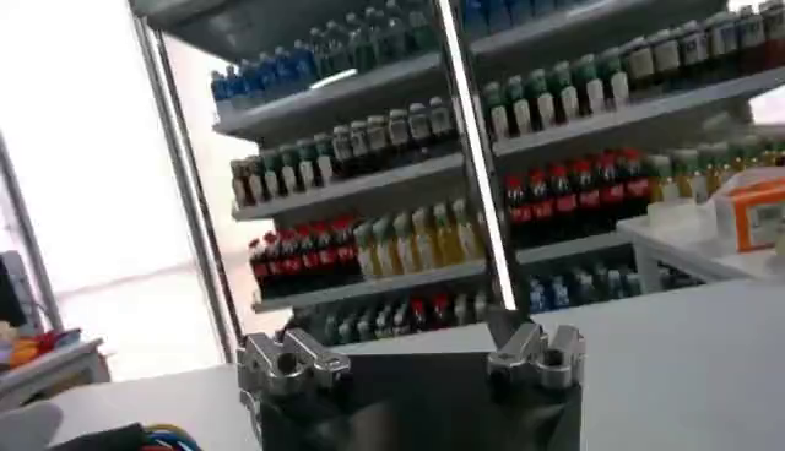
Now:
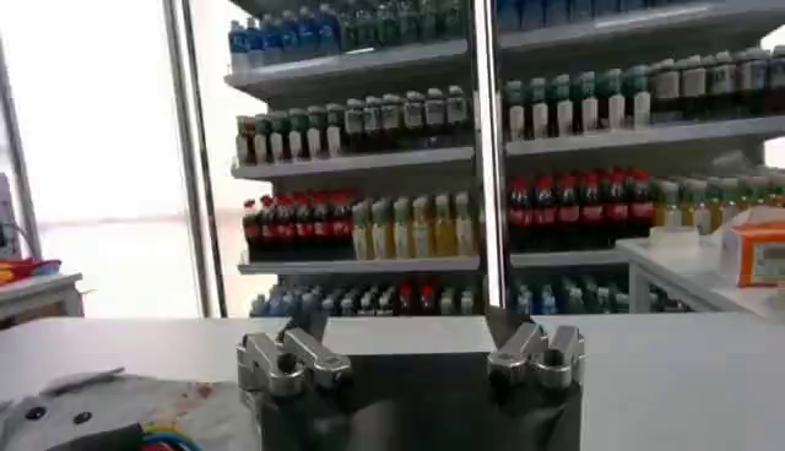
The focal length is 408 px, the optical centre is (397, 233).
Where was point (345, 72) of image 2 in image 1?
[327, 102]
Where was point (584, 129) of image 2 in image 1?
[567, 118]
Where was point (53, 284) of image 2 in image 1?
[76, 353]
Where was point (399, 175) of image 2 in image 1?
[395, 192]
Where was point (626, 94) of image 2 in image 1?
[602, 78]
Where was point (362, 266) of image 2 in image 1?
[373, 287]
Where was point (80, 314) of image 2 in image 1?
[106, 379]
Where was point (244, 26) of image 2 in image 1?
[224, 74]
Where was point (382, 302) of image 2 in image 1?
[396, 319]
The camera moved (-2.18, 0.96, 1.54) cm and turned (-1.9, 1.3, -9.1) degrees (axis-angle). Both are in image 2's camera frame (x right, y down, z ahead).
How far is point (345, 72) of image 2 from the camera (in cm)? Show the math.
Same point in image 1: (327, 102)
Lens distortion: small
Without the rotation = (327, 102) rotated by (1.9, -1.3, 9.1) degrees = (340, 76)
Shift in x = 340 - 345 = -5 px, too small to triangulate
Estimated depth ≈ 142.8 cm
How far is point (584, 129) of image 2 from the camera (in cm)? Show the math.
Same point in image 1: (567, 118)
Lens distortion: small
Without the rotation = (567, 118) rotated by (1.9, -1.3, 9.1) degrees = (575, 132)
Shift in x = 575 - 584 = -9 px, too small to triangulate
Estimated depth ≈ 127.4 cm
